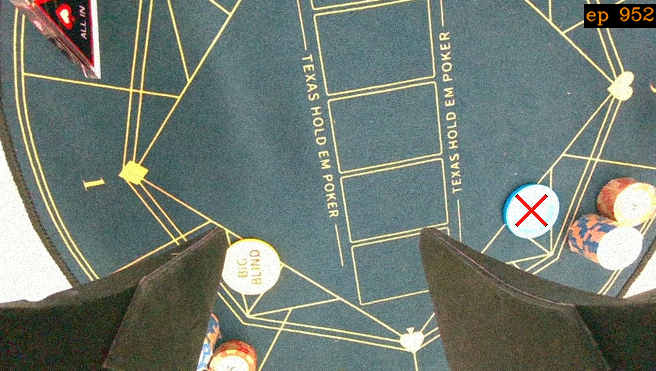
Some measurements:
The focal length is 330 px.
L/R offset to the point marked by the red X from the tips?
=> right by 181 millimetres
